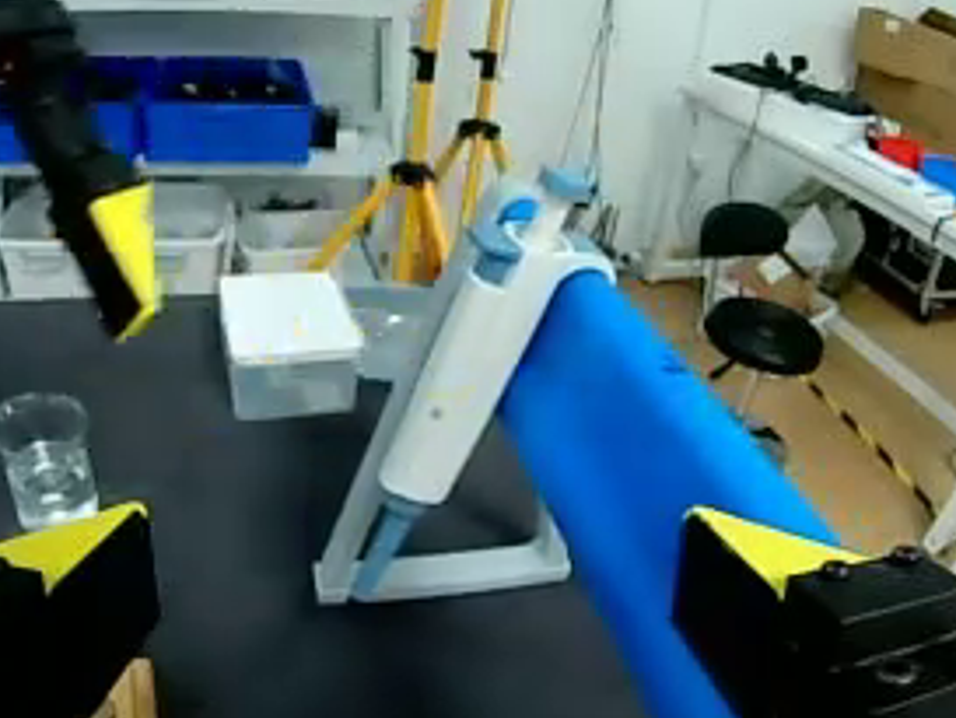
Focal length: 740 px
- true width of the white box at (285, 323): 10.2 cm
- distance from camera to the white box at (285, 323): 59.0 cm
